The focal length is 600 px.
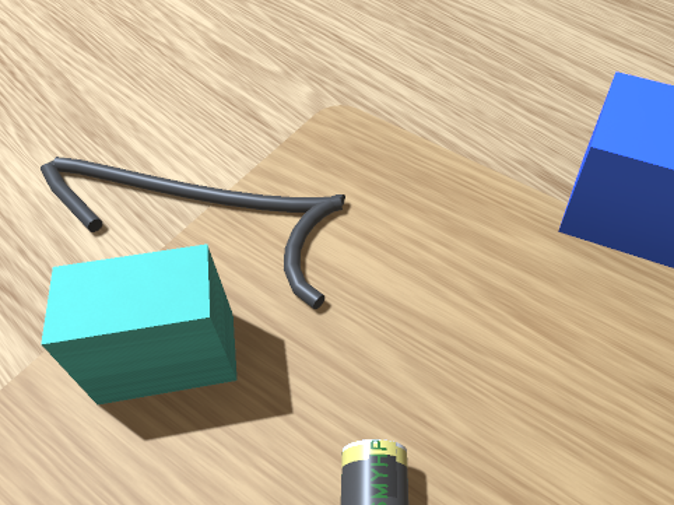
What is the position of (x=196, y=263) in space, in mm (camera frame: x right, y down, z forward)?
(-46, 4, 200)

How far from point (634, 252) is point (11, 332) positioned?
0.253 metres

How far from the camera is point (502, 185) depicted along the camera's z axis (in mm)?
275

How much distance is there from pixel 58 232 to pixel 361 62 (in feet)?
0.590

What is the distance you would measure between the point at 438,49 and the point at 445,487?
0.244 meters

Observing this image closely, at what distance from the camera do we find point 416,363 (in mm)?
222

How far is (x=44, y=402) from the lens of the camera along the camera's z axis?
0.222 m

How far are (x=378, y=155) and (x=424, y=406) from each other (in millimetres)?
129

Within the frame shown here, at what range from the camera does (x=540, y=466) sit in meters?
0.196

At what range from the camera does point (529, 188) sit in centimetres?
27.3

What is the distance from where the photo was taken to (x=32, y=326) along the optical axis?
9.53 inches

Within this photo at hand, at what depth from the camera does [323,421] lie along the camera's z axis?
210 mm

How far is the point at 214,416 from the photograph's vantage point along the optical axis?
21.4cm

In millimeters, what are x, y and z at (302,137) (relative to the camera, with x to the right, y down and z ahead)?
(-17, -57, 301)
